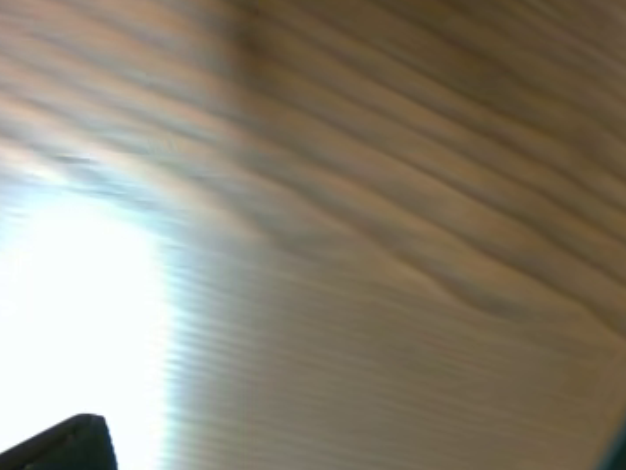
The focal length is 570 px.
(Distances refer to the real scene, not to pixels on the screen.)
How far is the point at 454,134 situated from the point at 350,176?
0.038 metres

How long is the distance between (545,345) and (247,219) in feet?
0.427

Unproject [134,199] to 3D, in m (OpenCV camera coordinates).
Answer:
(-0.056, -0.011, 0.188)

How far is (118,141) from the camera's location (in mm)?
182

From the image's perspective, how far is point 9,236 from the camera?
0.616 feet

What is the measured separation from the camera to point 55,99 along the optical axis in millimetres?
176

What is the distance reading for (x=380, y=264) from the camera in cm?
20.4

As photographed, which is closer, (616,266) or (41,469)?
(41,469)

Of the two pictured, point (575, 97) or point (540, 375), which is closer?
point (575, 97)

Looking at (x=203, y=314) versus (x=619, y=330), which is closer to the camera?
(x=203, y=314)

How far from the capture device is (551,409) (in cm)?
23.4

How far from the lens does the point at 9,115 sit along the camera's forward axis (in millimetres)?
176

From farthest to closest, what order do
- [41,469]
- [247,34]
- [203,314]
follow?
[203,314] > [247,34] > [41,469]

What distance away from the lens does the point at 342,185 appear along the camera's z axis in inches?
7.62

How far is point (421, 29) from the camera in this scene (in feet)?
0.592

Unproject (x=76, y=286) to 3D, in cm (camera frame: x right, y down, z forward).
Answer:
(-7.6, 1.7, 19.5)

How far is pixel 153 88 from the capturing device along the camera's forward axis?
0.178 meters

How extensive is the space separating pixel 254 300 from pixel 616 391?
0.163m

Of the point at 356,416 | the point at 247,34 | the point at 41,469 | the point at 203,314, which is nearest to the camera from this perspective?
the point at 41,469

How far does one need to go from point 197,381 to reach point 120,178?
0.077m

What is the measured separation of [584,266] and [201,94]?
0.154m

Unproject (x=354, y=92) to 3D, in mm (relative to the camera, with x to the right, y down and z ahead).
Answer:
(14, -46, 184)
